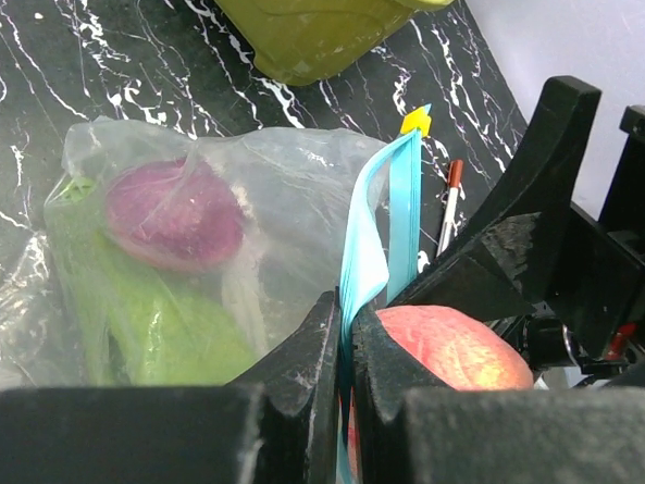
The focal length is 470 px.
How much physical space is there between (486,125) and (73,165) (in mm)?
501

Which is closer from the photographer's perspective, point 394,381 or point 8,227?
point 394,381

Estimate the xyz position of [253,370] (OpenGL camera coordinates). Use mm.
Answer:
(-12, -23, -86)

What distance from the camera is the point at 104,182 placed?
1.086 feet

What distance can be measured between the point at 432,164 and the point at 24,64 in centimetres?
39.3

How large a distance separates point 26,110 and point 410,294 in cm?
29.1

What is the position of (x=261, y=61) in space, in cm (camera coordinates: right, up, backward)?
(-5.4, 16.2, -42.6)

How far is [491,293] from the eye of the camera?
0.195 m

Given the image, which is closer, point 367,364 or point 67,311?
point 367,364

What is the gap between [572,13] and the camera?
618mm

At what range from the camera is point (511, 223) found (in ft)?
0.585

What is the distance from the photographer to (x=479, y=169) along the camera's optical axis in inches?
23.23

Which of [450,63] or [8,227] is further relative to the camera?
[450,63]

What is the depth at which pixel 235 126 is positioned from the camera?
1.343 feet

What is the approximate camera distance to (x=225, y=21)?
431 millimetres

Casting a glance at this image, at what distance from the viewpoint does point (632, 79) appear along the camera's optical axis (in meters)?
0.598

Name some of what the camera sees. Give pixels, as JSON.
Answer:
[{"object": "clear floppy plastic bag", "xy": [301, 184]}]

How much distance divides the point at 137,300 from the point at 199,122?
0.165 metres
